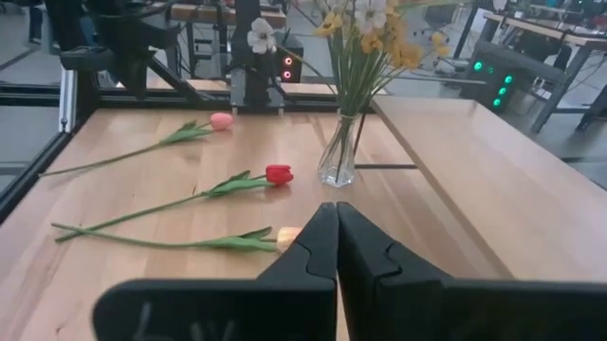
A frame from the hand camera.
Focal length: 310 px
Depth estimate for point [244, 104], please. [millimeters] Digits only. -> 702
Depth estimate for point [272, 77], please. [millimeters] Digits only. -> 702
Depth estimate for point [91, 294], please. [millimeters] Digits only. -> 327
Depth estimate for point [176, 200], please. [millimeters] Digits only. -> 457
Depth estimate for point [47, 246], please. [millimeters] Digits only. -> 368
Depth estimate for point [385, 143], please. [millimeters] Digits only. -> 670
